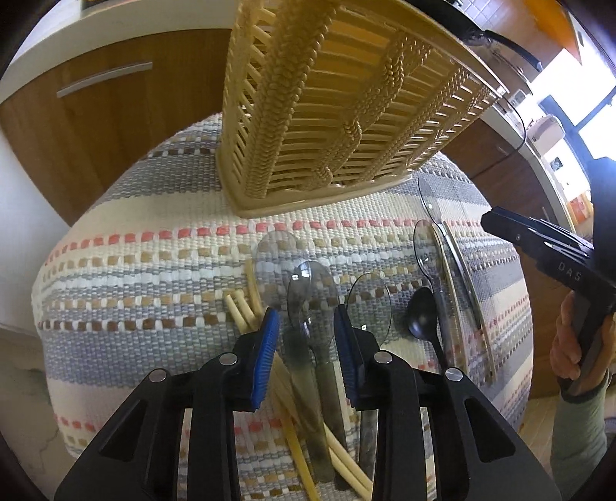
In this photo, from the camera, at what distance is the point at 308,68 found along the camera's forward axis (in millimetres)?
61

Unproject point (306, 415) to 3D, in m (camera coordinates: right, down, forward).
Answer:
(-0.001, 0.093, 0.118)

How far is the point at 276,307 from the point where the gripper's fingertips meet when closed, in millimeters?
21

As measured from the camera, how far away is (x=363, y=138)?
0.370ft

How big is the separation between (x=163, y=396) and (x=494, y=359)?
12.01 inches

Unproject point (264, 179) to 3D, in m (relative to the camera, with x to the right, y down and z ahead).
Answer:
(-0.024, -0.042, 0.122)

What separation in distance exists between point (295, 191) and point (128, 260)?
11.8 cm

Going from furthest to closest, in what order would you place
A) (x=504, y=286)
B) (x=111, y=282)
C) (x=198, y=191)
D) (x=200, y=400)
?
(x=504, y=286) → (x=198, y=191) → (x=111, y=282) → (x=200, y=400)

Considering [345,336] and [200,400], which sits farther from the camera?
[345,336]

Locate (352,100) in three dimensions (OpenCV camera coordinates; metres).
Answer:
(0.018, -0.065, 0.083)

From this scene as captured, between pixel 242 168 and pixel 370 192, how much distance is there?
0.118 m

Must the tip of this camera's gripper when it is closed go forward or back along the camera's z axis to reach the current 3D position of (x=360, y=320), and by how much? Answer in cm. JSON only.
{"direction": "forward", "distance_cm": 2.3}

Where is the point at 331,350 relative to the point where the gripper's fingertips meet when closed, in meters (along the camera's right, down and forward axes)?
(0.015, 0.024, 0.010)

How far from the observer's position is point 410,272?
18.4 centimetres

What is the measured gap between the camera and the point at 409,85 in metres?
0.079

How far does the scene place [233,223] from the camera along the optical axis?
0.149 metres

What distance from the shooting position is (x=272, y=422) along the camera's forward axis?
11.5 centimetres

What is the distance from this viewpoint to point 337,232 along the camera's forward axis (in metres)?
0.172

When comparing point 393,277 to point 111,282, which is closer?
point 111,282

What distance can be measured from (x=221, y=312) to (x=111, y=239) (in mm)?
92

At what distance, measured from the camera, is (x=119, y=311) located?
0.348 feet

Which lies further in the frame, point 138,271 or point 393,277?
point 393,277

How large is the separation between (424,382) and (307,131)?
112mm

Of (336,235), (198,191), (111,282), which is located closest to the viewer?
(111,282)

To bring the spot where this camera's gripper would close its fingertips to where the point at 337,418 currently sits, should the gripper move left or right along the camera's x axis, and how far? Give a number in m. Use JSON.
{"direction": "right", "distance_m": 0.019}

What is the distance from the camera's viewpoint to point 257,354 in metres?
0.081

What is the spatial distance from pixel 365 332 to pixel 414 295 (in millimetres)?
84
